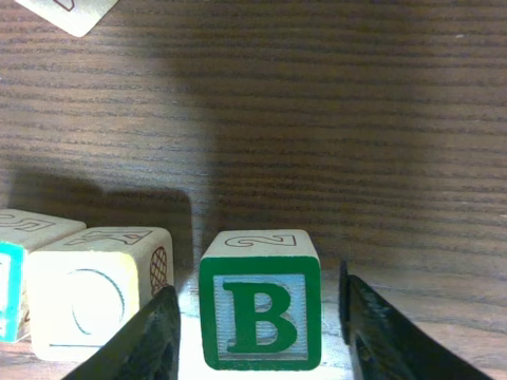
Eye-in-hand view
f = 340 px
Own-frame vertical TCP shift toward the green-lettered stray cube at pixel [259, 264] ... Up.
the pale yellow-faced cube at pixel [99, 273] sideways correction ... Left by 39 millimetres.
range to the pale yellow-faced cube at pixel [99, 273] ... 87 millimetres.
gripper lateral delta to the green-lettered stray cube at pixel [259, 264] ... Right by 2 millimetres.
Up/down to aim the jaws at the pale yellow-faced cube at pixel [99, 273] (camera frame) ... Up.
